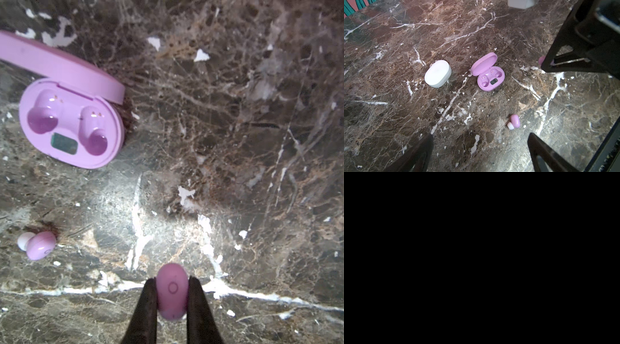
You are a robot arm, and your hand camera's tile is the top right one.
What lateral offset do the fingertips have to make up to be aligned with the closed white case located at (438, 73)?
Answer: 3.3 inches left
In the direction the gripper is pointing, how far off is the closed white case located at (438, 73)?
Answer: Approximately 5.1 inches
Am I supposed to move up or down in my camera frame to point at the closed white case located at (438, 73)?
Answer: Up
